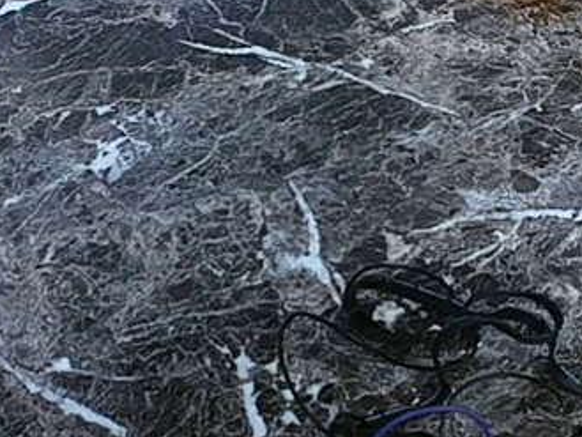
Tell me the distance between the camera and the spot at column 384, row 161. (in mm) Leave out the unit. 312
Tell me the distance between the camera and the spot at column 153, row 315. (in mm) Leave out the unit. 261
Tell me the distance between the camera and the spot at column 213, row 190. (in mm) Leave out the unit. 298
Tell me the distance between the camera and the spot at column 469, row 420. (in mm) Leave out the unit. 240
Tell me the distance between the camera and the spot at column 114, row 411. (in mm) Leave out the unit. 237
